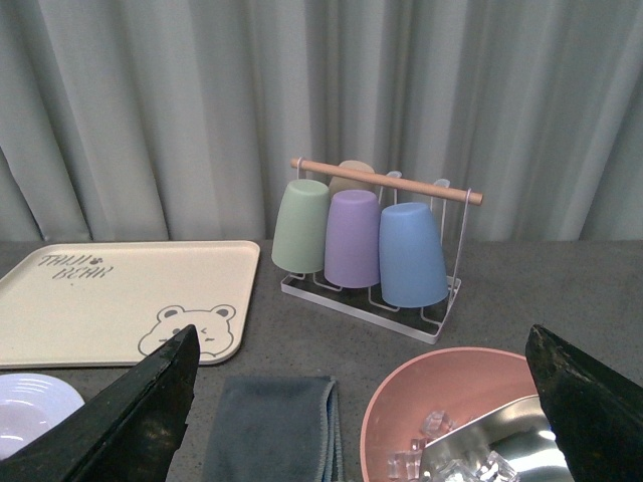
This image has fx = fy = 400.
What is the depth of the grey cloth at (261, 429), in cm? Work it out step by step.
True span ~ 12.1 cm
Edge pixels: (212, 429), (339, 429)
Span in the image = 339 - 212 = 127 px
Distance from the camera = focal length * true span / span in the image = 400 * 12.1 / 127 = 38.1 cm
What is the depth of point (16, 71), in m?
0.56
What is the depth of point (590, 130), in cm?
61.8
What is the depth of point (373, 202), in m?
0.47
